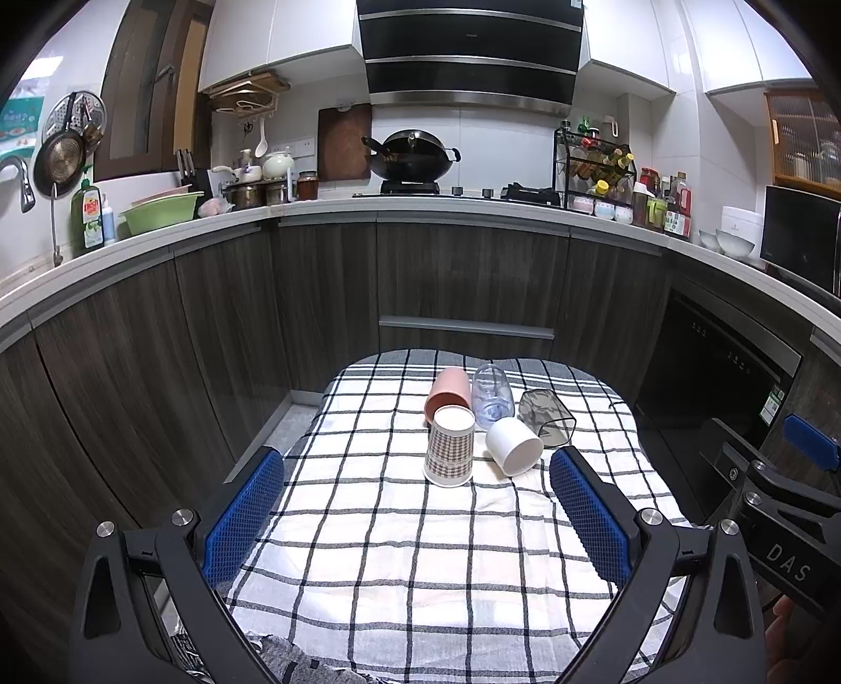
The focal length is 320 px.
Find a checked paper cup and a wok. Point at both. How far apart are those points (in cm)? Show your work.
Checked paper cup: at (448, 466), depth ≈ 39.5 cm
Wok: at (407, 158), depth ≈ 95.5 cm
Difference in the image plane ≈ 82.5 cm
Depth difference = 95.5 - 39.5 = 56.0 cm
Straight-line distance = √(difference in the image plane² + depth difference²) = √(82.5² + 56.0²) = 99.7 cm
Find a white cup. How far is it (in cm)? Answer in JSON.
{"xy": [515, 447], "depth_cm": 39.4}
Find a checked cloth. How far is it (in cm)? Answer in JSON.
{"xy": [392, 575], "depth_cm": 28.5}
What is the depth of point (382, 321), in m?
1.08
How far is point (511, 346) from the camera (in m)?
1.06
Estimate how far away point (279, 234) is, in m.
0.97
